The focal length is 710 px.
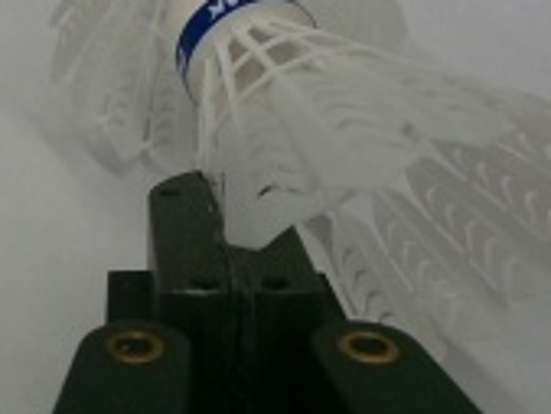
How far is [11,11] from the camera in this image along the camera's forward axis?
0.16 meters

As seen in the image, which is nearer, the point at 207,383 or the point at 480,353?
the point at 207,383

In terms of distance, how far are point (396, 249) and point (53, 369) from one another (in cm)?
6.4

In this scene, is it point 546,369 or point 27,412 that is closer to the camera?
point 27,412

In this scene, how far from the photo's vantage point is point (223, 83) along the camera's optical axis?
97 mm

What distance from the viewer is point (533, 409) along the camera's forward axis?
141mm

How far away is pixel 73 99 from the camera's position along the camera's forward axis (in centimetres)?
15.4

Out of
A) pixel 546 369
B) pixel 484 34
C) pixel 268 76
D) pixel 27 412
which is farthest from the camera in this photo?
pixel 484 34

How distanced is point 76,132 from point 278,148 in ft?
0.24

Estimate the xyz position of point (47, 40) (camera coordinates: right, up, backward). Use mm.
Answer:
(-54, 39, -160)

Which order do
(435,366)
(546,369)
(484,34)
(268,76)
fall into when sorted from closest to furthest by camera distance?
(435,366), (268,76), (546,369), (484,34)

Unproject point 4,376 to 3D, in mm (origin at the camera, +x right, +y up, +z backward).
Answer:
(-49, -31, -124)

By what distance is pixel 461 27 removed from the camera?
0.18 m

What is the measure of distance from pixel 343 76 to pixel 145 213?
0.07 meters

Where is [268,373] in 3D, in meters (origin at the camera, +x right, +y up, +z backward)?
(-0.001, -0.018, -0.079)

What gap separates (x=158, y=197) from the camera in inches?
3.99

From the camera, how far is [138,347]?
7.2 cm

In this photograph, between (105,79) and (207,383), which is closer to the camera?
(207,383)

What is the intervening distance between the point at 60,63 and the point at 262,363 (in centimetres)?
10.3

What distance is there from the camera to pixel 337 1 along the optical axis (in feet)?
0.50

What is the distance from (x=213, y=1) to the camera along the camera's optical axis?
109mm

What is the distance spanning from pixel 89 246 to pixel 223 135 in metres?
0.06
